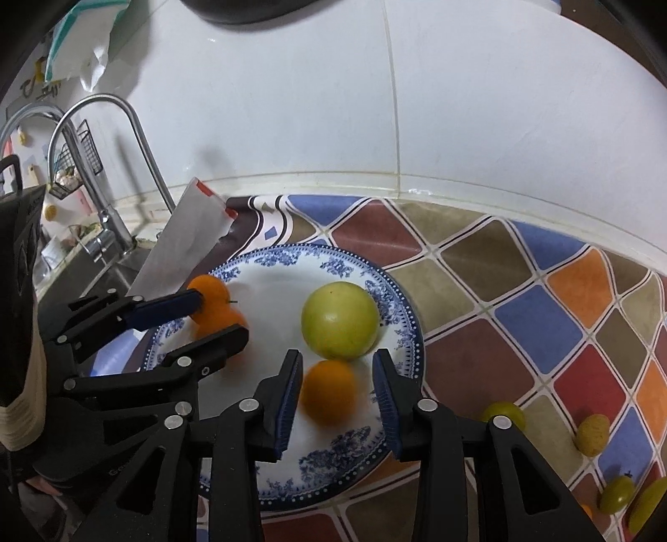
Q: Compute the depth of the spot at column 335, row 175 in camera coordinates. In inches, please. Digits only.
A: 10
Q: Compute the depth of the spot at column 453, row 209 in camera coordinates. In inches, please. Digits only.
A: 8
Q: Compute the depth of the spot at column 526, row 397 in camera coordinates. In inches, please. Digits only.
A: 5
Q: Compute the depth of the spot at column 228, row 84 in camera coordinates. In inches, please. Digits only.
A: 8
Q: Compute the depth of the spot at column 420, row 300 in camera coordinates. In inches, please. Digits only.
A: 7
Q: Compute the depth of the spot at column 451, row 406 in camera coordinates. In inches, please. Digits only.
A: 5
